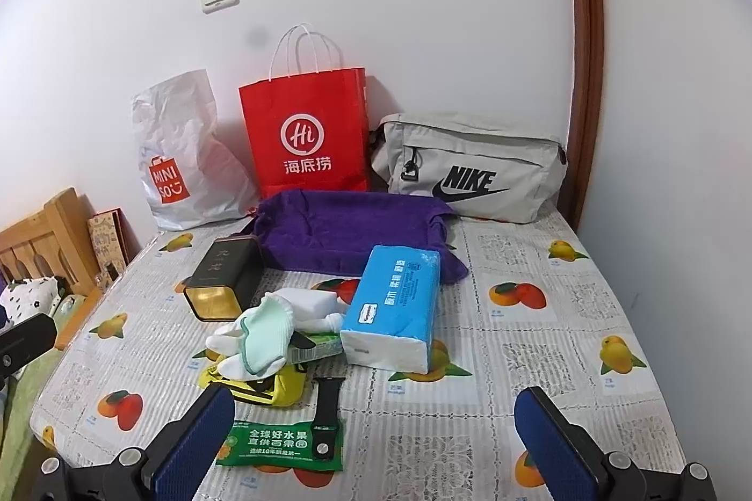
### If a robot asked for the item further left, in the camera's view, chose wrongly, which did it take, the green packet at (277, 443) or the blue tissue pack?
the blue tissue pack

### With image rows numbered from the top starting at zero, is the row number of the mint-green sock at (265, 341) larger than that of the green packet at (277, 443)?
no

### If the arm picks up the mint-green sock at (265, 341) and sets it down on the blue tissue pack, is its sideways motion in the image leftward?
no

